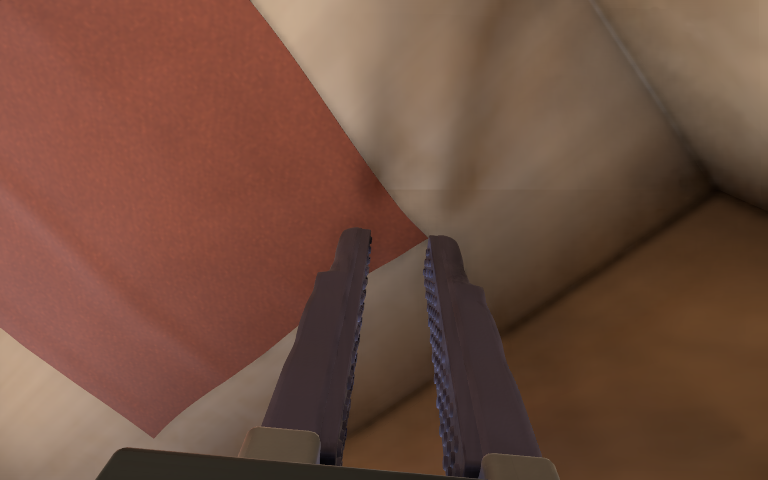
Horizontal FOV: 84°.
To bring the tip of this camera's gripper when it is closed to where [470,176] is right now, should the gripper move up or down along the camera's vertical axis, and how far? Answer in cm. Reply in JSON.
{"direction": "up", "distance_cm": 3.1}

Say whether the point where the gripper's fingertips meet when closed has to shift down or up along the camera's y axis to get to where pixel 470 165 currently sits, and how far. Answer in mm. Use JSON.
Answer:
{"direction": "up", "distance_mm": 35}

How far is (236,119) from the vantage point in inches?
6.74

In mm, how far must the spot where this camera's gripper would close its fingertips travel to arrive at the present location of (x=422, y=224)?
25

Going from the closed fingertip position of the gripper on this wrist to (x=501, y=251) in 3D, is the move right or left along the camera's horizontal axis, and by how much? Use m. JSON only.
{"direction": "right", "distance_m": 0.047}

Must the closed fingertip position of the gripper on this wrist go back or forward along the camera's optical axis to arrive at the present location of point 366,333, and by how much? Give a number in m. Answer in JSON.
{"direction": "forward", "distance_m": 0.044}

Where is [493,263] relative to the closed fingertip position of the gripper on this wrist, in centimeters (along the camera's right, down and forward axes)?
(4.4, 0.6, 2.6)

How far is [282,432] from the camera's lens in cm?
7.2

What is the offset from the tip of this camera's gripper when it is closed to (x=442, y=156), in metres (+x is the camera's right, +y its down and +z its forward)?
(0.018, -0.038, 0.007)

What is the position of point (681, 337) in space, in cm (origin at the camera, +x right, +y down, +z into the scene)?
(9.9, 3.2, 14.3)

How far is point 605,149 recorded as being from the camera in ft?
0.564

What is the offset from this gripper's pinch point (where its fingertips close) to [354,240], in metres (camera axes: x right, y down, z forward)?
(-0.016, -0.004, -0.017)

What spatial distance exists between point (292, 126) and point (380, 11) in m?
0.054

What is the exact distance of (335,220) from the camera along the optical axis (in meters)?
0.187

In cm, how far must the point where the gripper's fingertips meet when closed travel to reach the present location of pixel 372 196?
2.9

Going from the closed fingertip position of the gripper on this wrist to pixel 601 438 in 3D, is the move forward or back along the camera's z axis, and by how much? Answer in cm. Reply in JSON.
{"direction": "back", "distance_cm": 3.0}

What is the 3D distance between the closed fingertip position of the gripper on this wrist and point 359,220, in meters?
0.028

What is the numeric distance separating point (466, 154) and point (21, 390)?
266 mm

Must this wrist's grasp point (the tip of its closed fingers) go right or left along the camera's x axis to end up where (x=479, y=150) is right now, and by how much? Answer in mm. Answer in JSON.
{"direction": "right", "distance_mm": 33}

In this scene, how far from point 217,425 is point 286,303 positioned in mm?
94
